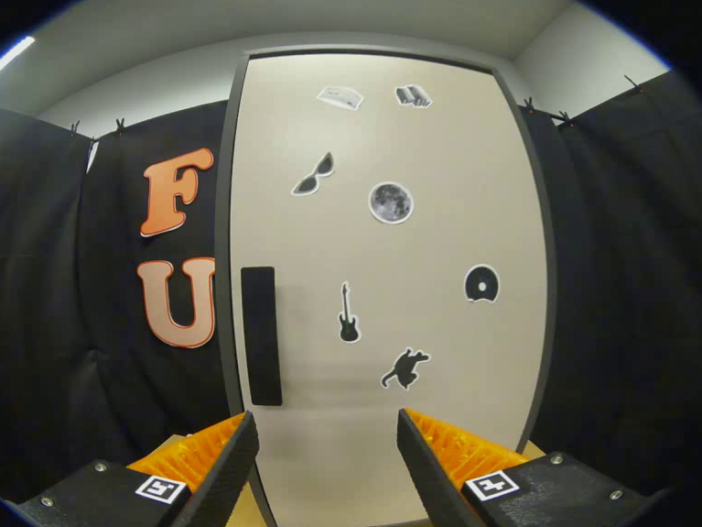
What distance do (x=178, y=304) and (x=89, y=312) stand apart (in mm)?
401

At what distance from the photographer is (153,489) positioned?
1.87 inches

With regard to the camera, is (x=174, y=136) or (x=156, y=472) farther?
(x=174, y=136)

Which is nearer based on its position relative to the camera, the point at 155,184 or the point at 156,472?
the point at 156,472

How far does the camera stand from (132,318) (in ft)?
2.772

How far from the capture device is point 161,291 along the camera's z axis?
2.839 feet

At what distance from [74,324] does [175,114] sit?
1.032 meters

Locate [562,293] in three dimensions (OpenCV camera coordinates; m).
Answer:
(0.720, 0.094, 0.830)

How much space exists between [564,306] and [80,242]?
5.743 feet

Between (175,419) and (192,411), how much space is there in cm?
10.0

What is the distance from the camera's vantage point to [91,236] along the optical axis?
80.4 centimetres

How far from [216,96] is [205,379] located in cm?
127.7

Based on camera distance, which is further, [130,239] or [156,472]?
[130,239]

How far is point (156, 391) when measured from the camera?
82.1 centimetres

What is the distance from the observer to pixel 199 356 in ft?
2.792

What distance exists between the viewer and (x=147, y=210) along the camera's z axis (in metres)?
0.892

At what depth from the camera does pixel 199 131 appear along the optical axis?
931 millimetres

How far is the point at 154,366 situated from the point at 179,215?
2.014ft

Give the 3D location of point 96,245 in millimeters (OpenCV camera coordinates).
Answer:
(-930, -109, 815)

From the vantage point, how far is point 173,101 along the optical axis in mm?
978

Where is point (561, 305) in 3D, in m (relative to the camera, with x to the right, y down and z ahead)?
(0.718, 0.139, 0.826)
